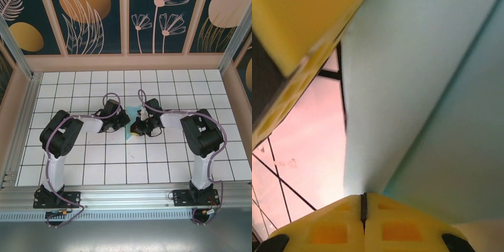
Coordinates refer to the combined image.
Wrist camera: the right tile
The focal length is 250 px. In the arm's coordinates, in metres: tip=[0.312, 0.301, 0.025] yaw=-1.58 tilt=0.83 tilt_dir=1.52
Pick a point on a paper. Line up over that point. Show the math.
Paper: pixel (440, 77)
Going straight down, the gripper lands at: (387, 191)
Offset right in the picture: about 0.019 m
Offset up in the picture: about 0.051 m
Picture right, in the arm's axes = (cos(yaw), sin(yaw)) = (cos(-1.58), sin(-1.58)) = (-0.009, -1.000)
Picture up, in the arm's axes = (-sin(yaw), cos(yaw)) = (1.000, -0.009)
Move = offset right * picture right + offset up * picture up = 0.019 * (-0.009, -1.000) + 0.051 * (1.000, -0.009) = (0.051, -0.019) m
Goal = tip + move = (0.312, 0.301) + (0.051, -0.019) = (0.363, 0.282) m
Distance to move = sqrt(0.051^2 + (-0.019)^2) = 0.054 m
Lined up before moving (within 0.02 m)? 0.054 >= 0.02, so no
